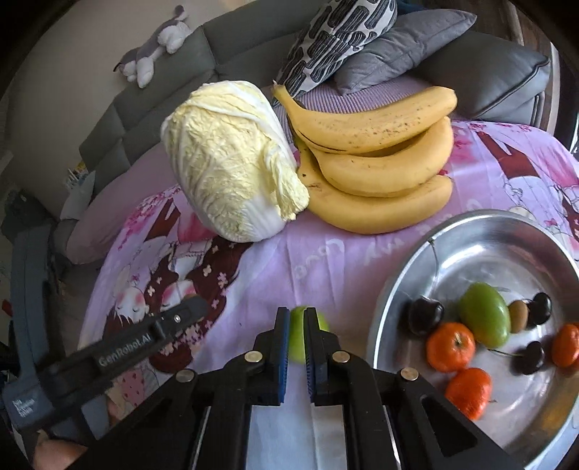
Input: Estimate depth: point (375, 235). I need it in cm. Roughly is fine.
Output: approximately 21 cm
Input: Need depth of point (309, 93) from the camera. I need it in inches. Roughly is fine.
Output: approximately 17 in
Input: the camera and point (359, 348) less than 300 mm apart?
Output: yes
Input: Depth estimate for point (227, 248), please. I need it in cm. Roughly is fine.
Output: approximately 27 cm
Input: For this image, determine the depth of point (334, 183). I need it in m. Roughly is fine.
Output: approximately 0.19 m
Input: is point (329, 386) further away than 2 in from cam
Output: yes
